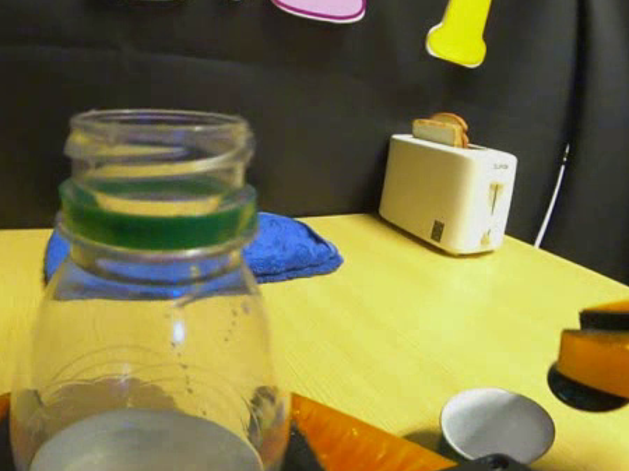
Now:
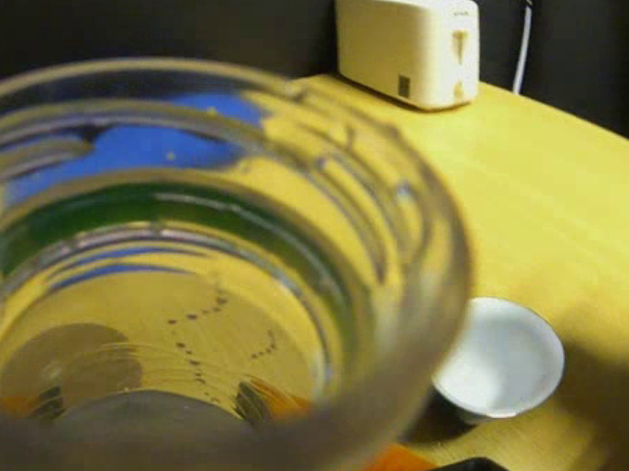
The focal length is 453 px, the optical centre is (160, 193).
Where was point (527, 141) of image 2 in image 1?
[540, 287]
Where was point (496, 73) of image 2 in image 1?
[522, 228]
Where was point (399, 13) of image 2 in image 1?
[445, 161]
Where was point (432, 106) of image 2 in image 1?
[459, 252]
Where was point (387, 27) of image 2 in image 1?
[433, 173]
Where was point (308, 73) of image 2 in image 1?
[350, 211]
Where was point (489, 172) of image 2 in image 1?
[500, 309]
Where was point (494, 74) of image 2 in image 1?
[519, 229]
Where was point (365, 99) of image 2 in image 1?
[399, 240]
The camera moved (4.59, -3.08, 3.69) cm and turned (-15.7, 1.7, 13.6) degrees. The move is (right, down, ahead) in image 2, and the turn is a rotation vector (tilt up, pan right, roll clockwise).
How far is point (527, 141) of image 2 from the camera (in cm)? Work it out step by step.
Same point in image 1: (540, 287)
Lens distortion: too large to triangulate
Depth by eye: about 44.2 cm
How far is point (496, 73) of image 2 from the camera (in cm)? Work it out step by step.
Same point in image 1: (522, 228)
Lens distortion: too large to triangulate
Depth by eye: about 78.8 cm
